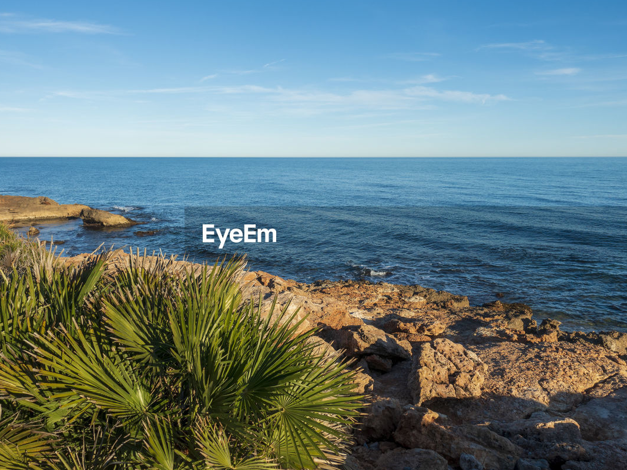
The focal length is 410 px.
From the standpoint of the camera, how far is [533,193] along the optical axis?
6538 cm

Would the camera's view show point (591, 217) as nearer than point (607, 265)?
No

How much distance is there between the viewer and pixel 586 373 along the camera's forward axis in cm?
1089

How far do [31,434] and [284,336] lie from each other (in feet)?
7.83

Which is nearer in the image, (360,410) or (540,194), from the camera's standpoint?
(360,410)

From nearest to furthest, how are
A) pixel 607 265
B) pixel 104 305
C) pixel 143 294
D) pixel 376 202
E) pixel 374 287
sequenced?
pixel 104 305
pixel 143 294
pixel 374 287
pixel 607 265
pixel 376 202

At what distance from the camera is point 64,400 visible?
3.44 m

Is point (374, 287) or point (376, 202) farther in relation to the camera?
point (376, 202)

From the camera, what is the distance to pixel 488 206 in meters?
52.8

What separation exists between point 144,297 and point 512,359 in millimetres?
10266

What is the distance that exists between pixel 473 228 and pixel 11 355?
130ft

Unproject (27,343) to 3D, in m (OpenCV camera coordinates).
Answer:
(-2.68, 1.02, 3.78)

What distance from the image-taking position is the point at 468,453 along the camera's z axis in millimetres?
6447

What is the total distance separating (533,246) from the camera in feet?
105

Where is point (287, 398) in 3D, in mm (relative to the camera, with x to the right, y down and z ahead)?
(-268, 1636, 4143)

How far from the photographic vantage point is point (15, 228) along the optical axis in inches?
1476

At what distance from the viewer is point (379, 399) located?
26.5 feet

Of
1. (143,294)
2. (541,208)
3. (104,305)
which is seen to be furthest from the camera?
(541,208)

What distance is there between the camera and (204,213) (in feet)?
168

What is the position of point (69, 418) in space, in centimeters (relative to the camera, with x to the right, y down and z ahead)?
(-219, 165, 363)

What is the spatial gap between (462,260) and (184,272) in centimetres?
2621

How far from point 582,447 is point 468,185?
256 feet

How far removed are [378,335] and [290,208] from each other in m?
43.9
